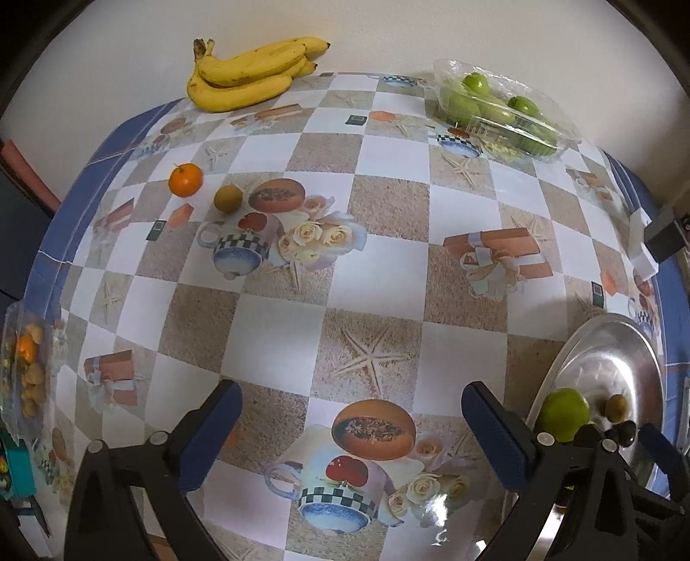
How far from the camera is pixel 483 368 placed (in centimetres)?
16.4

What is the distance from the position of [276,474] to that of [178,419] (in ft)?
0.28

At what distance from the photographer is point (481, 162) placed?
22.2 centimetres

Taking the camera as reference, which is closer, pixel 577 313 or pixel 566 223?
pixel 577 313

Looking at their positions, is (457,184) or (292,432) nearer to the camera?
(292,432)

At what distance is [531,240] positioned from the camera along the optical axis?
0.19 m

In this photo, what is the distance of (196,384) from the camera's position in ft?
0.54

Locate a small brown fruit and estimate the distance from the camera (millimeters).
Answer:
[228, 199], 198 millimeters

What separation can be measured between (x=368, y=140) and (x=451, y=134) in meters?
0.10

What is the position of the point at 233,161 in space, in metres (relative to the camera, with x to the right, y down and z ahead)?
(-0.124, -0.152, 0.234)

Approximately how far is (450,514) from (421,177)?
27.3 cm

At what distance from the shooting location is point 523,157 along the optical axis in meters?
0.23

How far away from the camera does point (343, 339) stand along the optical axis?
174 mm

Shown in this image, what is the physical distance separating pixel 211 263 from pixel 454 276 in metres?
0.19

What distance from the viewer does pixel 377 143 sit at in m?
0.23

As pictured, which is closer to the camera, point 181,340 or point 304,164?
point 181,340

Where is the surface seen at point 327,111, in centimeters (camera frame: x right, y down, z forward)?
(-2.7, -23.0, 25.6)

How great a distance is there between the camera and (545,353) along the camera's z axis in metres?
0.16
